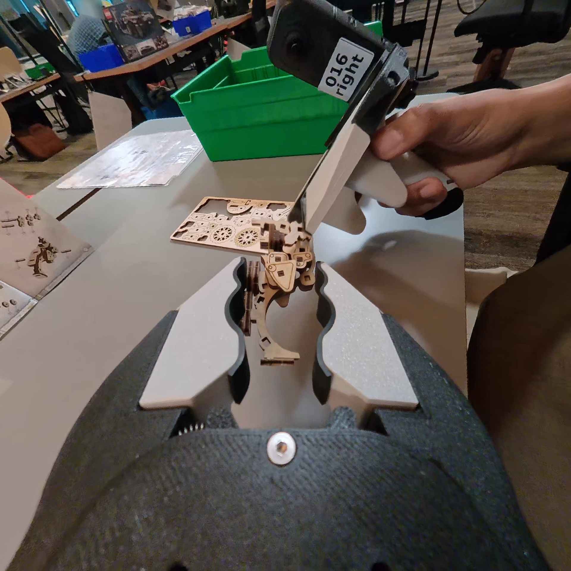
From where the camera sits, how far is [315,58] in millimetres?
190

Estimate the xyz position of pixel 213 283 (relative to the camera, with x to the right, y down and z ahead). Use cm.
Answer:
(-3.3, -0.1, 10.9)

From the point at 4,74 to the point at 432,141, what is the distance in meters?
4.659

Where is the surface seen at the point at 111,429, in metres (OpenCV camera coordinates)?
(-0.041, 0.034, 0.057)

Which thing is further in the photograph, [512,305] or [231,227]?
[231,227]

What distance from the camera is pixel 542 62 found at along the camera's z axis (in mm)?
2056

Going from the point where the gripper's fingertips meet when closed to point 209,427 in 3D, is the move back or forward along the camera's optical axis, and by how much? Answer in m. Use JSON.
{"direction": "back", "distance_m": 0.095}

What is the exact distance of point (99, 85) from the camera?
6.320 feet

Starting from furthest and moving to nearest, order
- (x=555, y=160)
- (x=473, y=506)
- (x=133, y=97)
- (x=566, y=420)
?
(x=133, y=97) → (x=555, y=160) → (x=566, y=420) → (x=473, y=506)

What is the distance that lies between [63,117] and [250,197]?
5.491 meters

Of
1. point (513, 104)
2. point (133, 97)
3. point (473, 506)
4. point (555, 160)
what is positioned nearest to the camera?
point (473, 506)

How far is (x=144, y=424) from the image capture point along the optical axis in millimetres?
58

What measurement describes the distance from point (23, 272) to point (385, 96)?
39.9cm

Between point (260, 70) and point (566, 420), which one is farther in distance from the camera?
point (260, 70)

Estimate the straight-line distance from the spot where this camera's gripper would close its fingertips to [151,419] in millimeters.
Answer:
110

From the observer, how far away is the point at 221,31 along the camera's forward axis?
2.295 meters

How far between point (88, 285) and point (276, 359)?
290 mm

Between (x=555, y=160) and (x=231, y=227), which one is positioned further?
(x=231, y=227)

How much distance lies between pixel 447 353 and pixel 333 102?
1.054 ft

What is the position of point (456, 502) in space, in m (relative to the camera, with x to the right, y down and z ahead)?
(0.031, 0.039, 0.043)

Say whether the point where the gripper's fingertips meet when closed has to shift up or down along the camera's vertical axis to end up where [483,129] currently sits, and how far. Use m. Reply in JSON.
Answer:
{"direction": "up", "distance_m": 0.090}

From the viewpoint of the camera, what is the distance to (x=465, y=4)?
10.572 ft

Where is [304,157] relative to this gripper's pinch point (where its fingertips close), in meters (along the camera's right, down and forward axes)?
(0.029, -0.186, 0.224)

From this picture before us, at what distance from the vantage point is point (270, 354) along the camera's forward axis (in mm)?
122

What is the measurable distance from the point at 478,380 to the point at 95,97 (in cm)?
291.3

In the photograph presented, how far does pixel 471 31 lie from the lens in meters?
1.337

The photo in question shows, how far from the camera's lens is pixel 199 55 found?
2.124 metres
